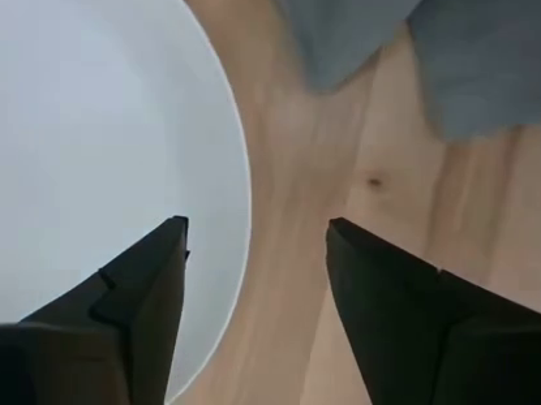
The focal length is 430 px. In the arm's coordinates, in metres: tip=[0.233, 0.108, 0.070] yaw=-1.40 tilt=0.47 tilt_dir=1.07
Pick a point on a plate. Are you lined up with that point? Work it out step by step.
Plate: at (31, 124)
Going straight down, the gripper lands at: (319, 201)
Error right in the image ≈ -0.155 m
Error up in the image ≈ 0.034 m
Image right, in the arm's axes = (cos(yaw), sin(yaw)) = (cos(-1.40), sin(-1.40)) = (0.170, -0.985)
Image up, in the arm's axes = (-sin(yaw), cos(yaw)) = (0.985, 0.170)
Move = error right × image right + error up × image up = -0.155 × (0.170, -0.985) + 0.034 × (0.985, 0.170) = (0.007, 0.158) m
Target = tip + move = (0.233, 0.108) + (0.007, 0.158) = (0.240, 0.266) m
Distance to move = √(0.007² + 0.158²) = 0.158 m
Lined up (within 0.02 m)? 0.158 ≥ 0.02, so no
